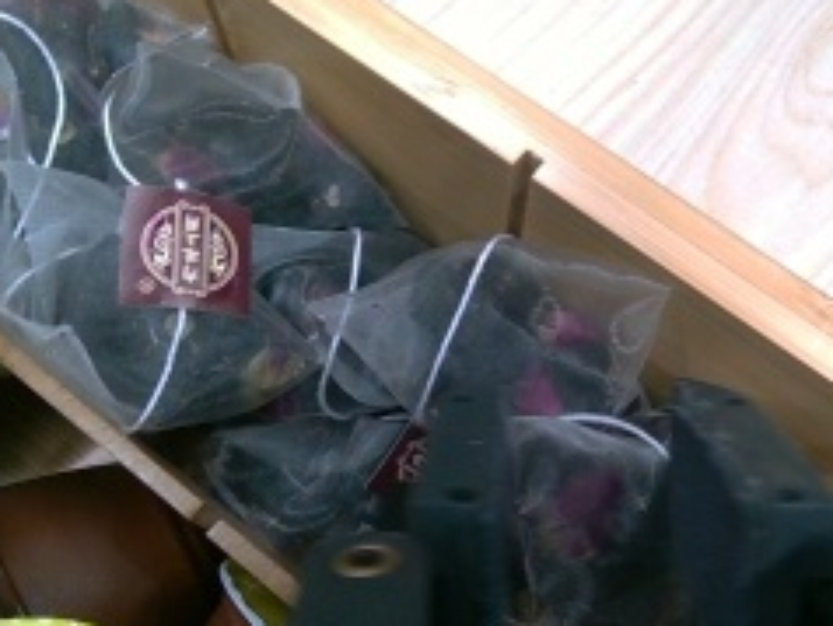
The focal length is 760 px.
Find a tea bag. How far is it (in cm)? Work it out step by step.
Pixel: (183, 365)
Endpoints: (9, 221), (249, 408)
Span in pixels = √((249 - 9)² + (408 - 221)²) = 304 px
Real span ≈ 4.8 cm
Depth = focal length × real span / span in pixels = 760 × 4.8 / 304 = 12.0 cm
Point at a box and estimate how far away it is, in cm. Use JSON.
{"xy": [484, 169], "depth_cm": 12.3}
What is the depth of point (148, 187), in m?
0.13
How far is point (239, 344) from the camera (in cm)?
12.8
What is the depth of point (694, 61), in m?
0.22
